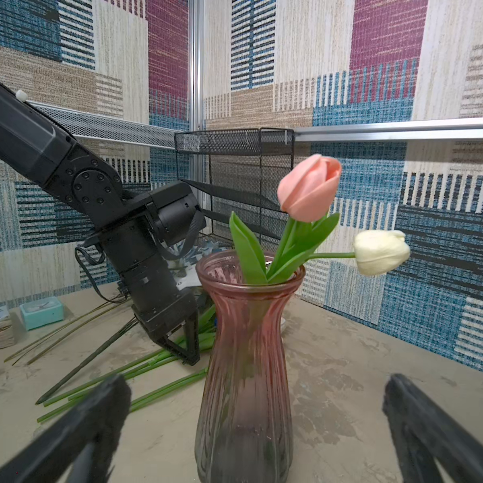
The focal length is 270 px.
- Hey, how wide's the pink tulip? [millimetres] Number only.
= 33
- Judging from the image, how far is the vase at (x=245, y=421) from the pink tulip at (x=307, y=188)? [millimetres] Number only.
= 208
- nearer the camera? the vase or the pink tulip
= pink tulip
